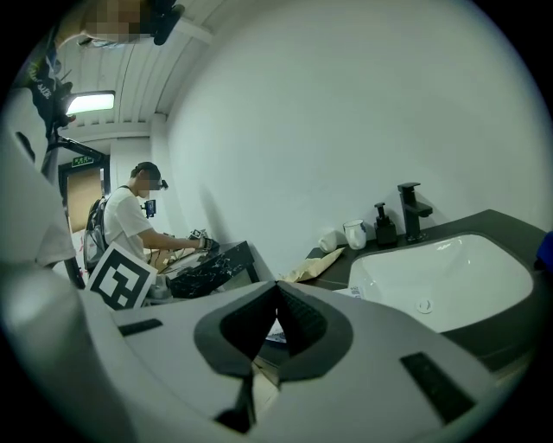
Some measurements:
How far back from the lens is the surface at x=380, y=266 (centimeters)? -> Roughly 29.1 cm.
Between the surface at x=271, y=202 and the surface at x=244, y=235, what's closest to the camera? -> The surface at x=271, y=202.
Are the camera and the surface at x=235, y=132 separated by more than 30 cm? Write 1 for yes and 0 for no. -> 1
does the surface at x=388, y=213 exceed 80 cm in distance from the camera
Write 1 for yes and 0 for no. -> 0
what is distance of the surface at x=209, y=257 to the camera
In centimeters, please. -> Roughly 63.0 cm.
